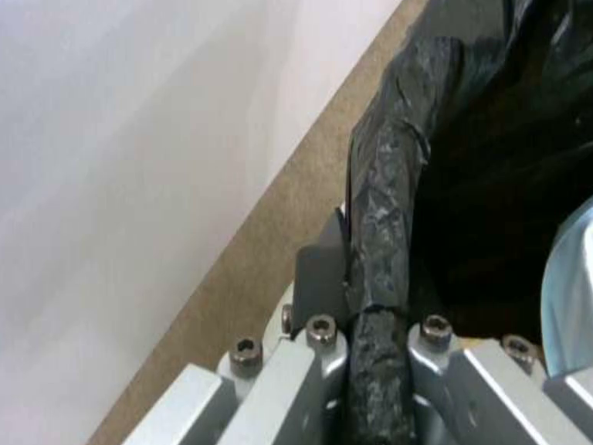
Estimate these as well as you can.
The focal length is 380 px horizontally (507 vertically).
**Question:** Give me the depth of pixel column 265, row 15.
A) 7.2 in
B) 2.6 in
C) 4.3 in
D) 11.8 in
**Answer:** D

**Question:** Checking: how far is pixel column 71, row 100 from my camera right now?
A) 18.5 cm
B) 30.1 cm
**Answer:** A

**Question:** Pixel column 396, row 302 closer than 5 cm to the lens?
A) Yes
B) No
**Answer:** B

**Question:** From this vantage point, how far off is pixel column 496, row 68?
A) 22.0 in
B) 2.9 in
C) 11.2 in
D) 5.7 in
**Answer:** D

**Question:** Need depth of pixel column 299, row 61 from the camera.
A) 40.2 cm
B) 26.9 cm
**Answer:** A

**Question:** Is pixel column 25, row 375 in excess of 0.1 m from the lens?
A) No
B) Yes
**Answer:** B

